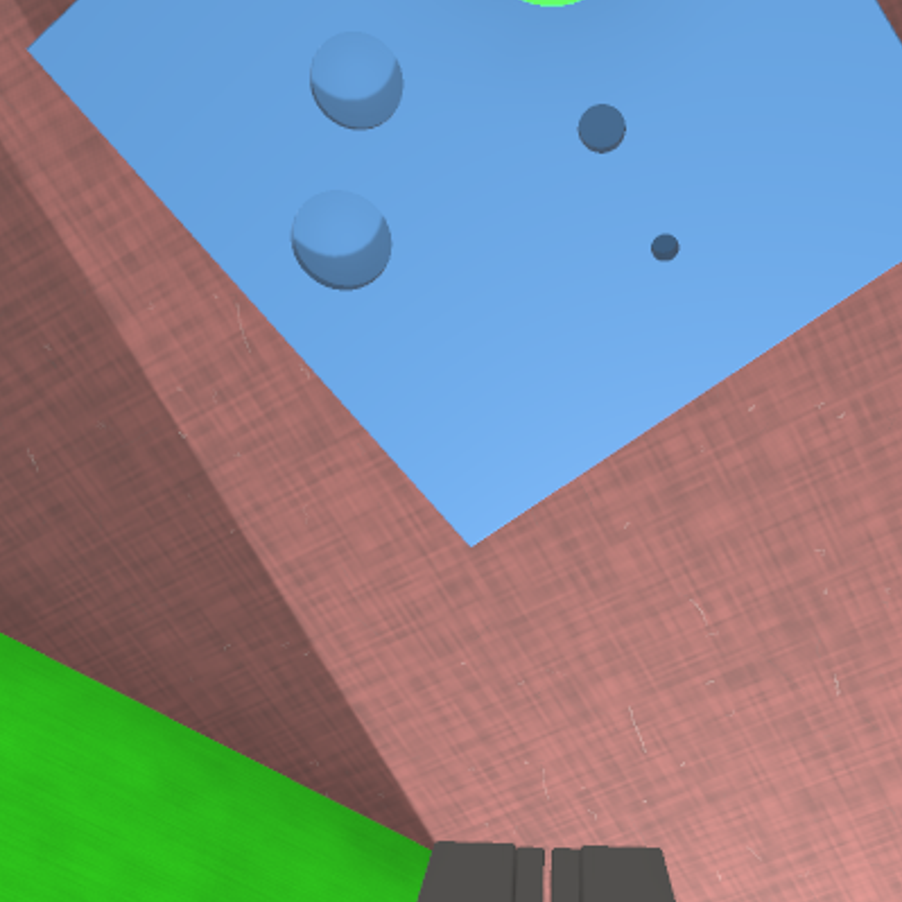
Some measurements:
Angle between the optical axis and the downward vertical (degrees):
26
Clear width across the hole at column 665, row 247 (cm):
0.8
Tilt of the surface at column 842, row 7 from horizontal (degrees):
0
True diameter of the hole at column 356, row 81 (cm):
2.7
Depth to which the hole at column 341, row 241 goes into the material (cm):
0.5
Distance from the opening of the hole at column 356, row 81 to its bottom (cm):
0.4
